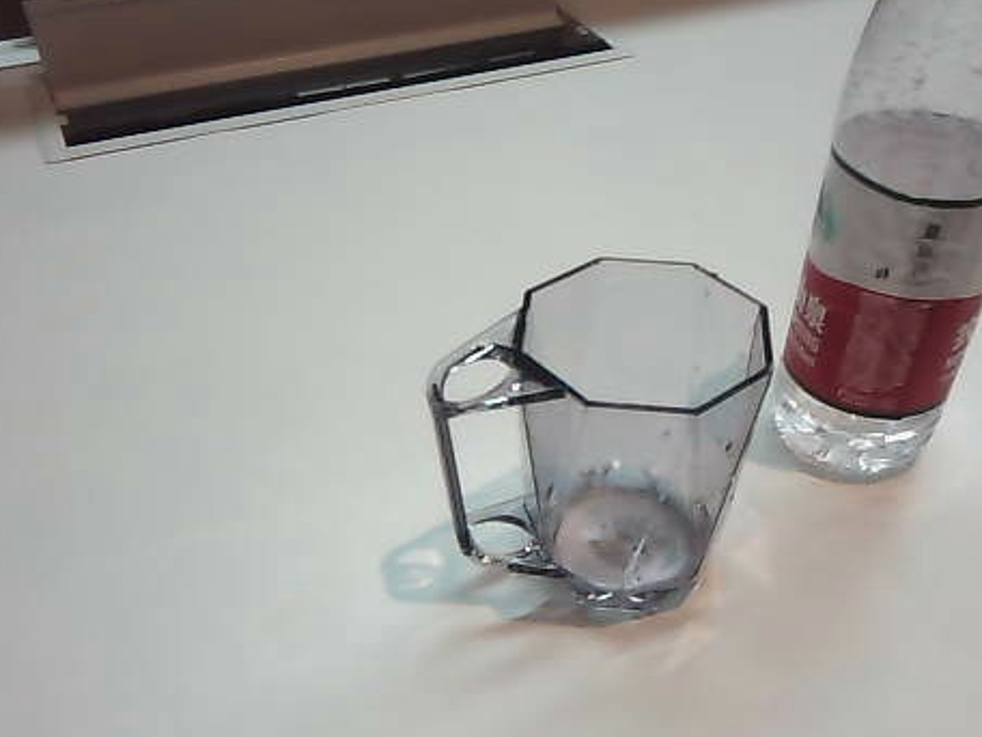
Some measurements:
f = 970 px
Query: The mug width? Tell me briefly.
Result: A grasp on the mug requires a jaw opening of about 3.9 inches.
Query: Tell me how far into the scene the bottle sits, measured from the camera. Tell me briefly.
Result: From the viewpoint of this photo, the bottle is 11.7 inches away.
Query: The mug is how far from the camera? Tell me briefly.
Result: The depth of the mug is 13.4 inches.
